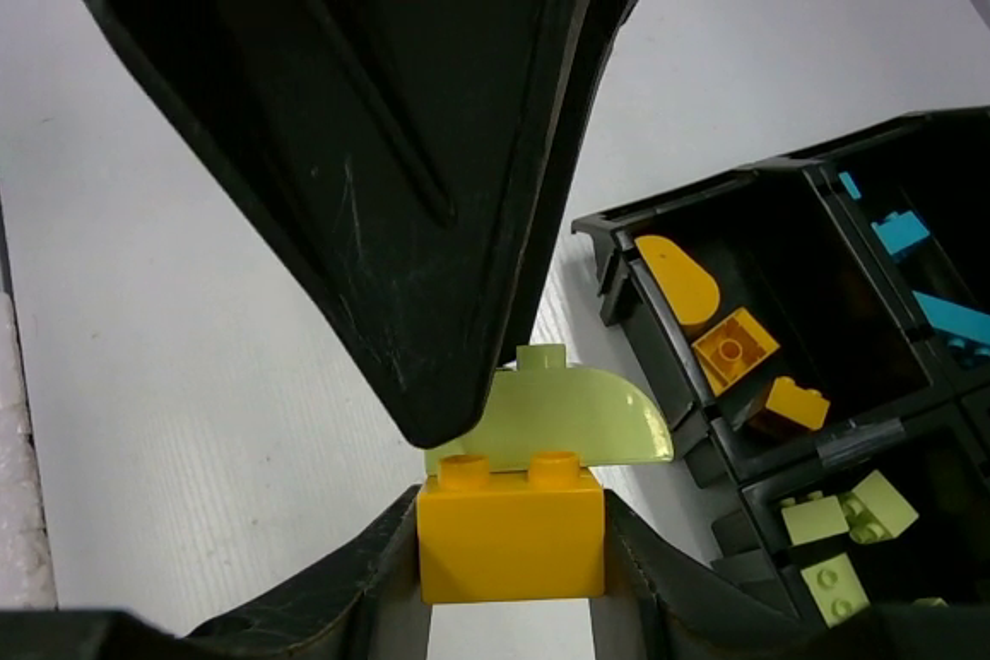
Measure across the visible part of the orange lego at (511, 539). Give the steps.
Actual size ≈ 2.2 cm
Opposite edges: (510, 473), (512, 599)
Apparent size = √((512 − 510)² + (599 − 473)²) = 126 px
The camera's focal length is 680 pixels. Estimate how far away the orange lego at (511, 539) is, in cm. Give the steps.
Depth = focal length × actual size ÷ apparent size = 680 × 2.2 ÷ 126 = 11.9 cm
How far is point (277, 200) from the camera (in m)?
0.095
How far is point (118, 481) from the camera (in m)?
0.368
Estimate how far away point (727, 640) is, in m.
0.066
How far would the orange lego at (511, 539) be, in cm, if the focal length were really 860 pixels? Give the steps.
Depth = focal length × actual size ÷ apparent size = 860 × 2.2 ÷ 126 = 15.0 cm
